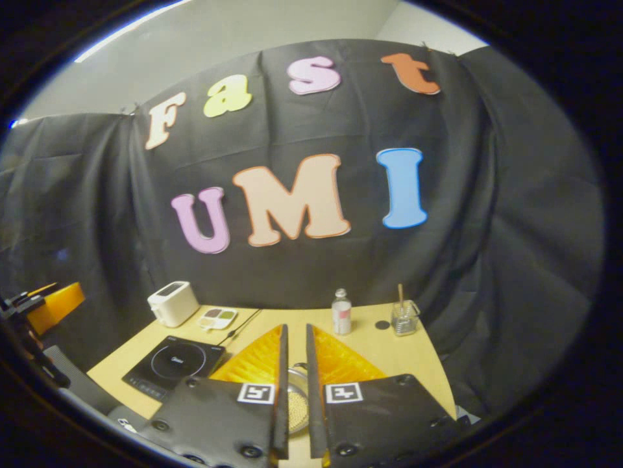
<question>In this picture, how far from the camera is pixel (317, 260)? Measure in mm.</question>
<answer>Around 760 millimetres.</answer>
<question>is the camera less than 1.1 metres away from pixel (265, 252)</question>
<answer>Yes</answer>
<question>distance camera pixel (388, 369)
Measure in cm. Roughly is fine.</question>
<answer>I'd say 43 centimetres.</answer>
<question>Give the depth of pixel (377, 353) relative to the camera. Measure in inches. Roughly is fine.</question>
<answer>It's 20 inches away.</answer>
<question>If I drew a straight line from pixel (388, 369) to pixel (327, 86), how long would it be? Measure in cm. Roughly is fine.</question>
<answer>Approximately 108 centimetres.</answer>
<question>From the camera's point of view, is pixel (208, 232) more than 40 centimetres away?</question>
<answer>Yes</answer>
